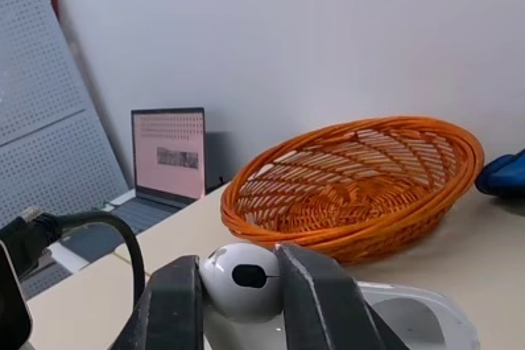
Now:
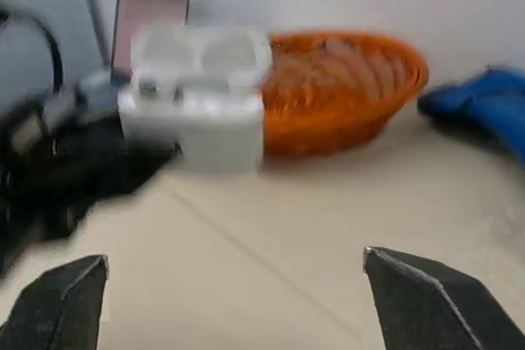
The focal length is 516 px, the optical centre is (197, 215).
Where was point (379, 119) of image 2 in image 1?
[442, 210]
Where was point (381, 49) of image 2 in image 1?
[420, 132]
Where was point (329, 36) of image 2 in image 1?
[358, 129]
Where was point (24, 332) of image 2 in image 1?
on the gripper
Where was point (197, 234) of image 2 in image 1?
out of view
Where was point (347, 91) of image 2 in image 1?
[393, 181]
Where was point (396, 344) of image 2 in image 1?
on the gripper
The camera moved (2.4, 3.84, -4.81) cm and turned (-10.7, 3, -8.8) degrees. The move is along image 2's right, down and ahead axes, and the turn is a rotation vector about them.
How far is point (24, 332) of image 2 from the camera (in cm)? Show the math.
Same point in image 1: it moves with the camera, so can't triangulate
Estimated depth ≈ 7.0 cm
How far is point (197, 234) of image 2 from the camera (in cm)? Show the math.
Same point in image 1: out of view, so can't triangulate
Estimated depth ≈ 51.6 cm
